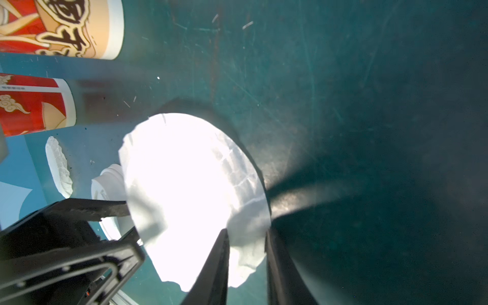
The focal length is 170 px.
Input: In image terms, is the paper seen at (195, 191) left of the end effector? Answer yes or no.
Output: yes
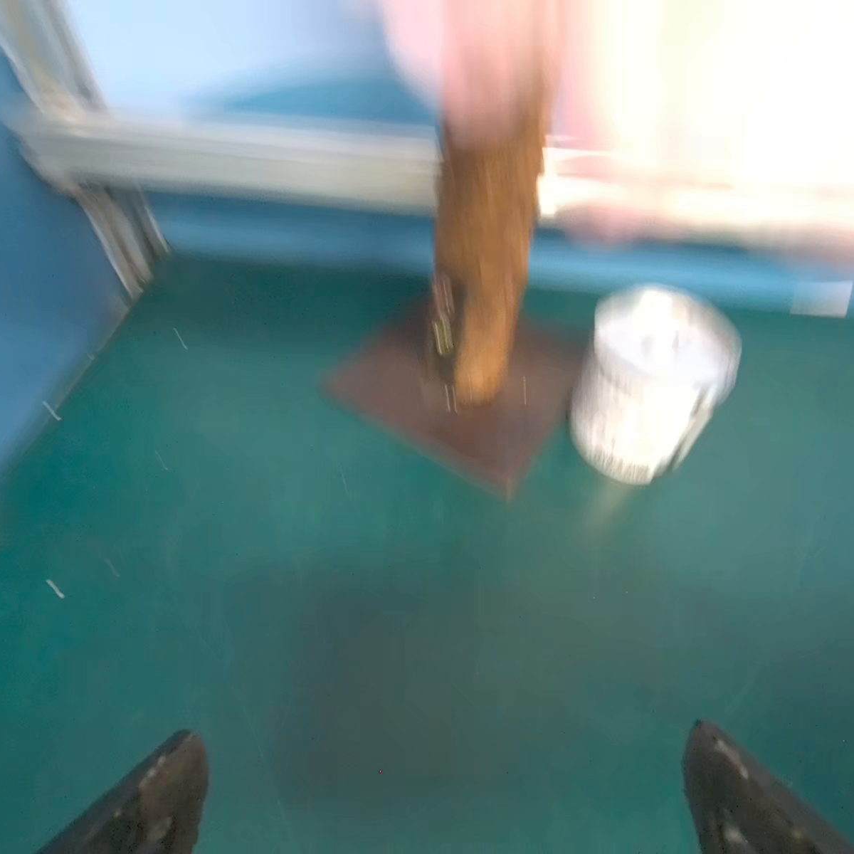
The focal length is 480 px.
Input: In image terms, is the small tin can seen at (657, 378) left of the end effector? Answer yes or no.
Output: no
